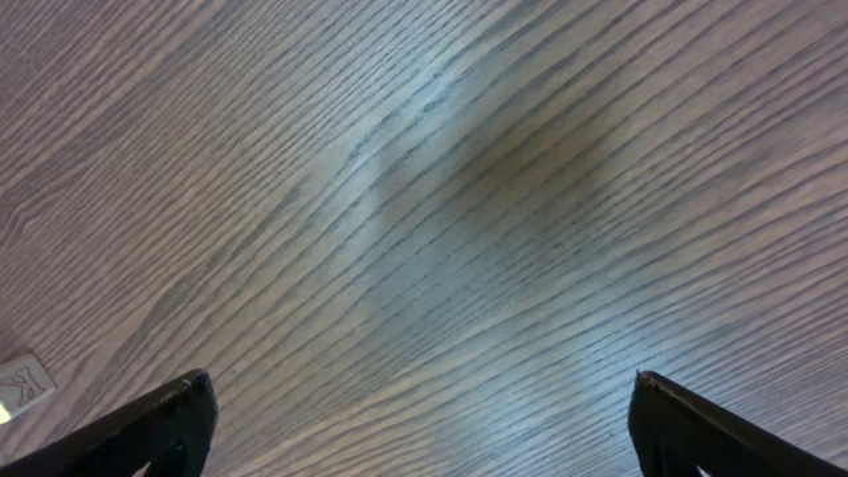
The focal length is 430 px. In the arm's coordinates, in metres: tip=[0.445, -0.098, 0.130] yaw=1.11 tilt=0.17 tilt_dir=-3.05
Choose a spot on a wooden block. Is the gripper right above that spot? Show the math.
Wooden block: pixel (28, 386)
Where the gripper would land: (445, 232)
Error right in the picture ≈ -0.263 m
Error up in the picture ≈ -0.106 m
Picture right, in the arm's axes = (cos(yaw), sin(yaw)) = (cos(1.11), sin(1.11)) = (0.445, 0.896)
Picture up, in the arm's axes = (-sin(yaw), cos(yaw)) = (-0.896, 0.445)
Move = error right × picture right + error up × picture up = -0.263 × (0.445, 0.896) + (-0.106) × (-0.896, 0.445) = (-0.022, -0.283) m
Target = tip + move = (0.445, -0.098) + (-0.022, -0.283) = (0.423, -0.381) m
Distance to move = √((-0.022)² + (-0.283)²) = 0.284 m
Lined up (within 0.02 m)? 0.284 ≥ 0.02, so no
